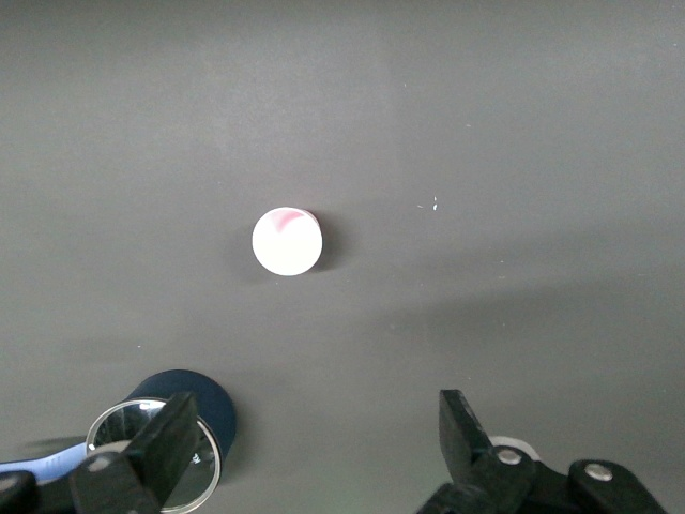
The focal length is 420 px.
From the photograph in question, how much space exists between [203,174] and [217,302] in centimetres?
16.8

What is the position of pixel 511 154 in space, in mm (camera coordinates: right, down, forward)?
(198, -128, 495)

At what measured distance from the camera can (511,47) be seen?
469mm

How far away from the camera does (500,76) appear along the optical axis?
47.6 cm

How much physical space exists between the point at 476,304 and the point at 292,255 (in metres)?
0.246

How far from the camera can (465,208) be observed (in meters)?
0.511

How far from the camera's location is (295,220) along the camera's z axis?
0.493 meters

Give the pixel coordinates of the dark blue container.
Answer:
(198, 402)

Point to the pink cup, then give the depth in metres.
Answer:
(288, 241), 0.495 metres

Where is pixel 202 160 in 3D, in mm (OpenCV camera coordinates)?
(-177, -126, 511)

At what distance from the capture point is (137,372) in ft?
1.902

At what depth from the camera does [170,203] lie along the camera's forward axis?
20.66 inches

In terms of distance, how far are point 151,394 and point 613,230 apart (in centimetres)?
61.7

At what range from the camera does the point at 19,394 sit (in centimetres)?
59.5

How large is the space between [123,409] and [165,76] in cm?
41.1

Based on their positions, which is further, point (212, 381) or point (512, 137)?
point (212, 381)

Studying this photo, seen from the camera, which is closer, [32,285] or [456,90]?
[456,90]

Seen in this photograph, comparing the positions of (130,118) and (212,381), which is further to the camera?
(212,381)

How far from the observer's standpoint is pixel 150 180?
0.519 m
